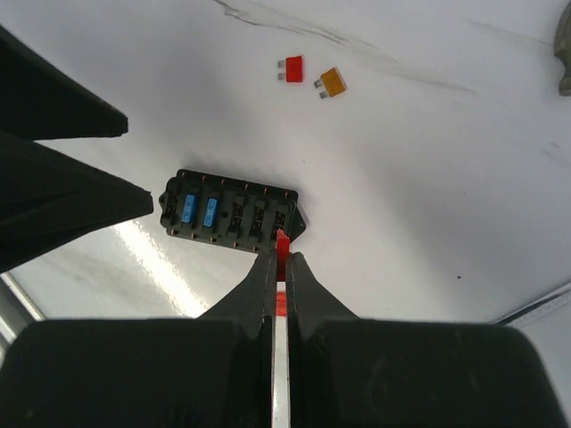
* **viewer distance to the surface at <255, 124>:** 27.0 centimetres
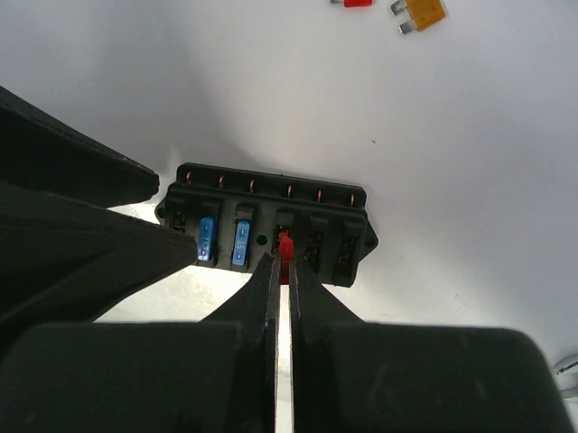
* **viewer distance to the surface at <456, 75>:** 16.5 centimetres
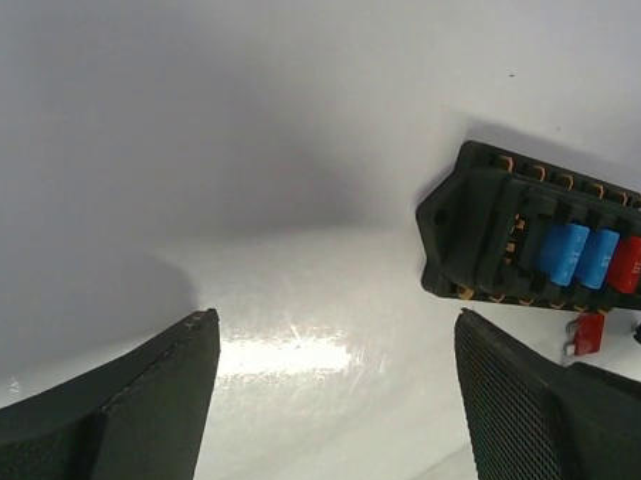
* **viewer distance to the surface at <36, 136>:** 12.7 centimetres
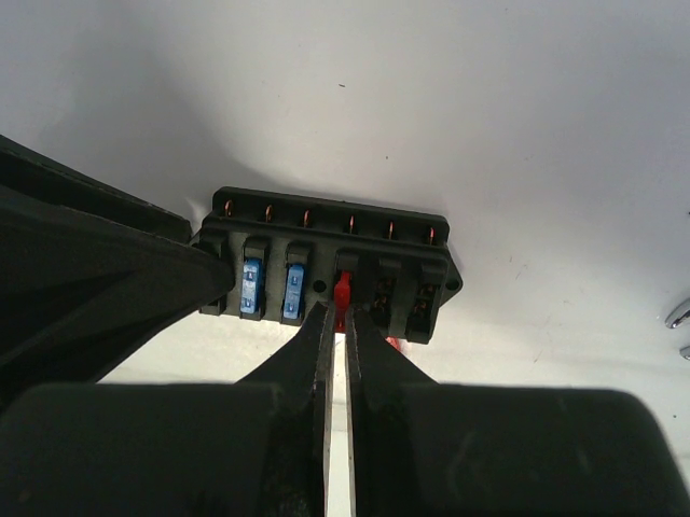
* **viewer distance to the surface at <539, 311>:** 18.7 centimetres
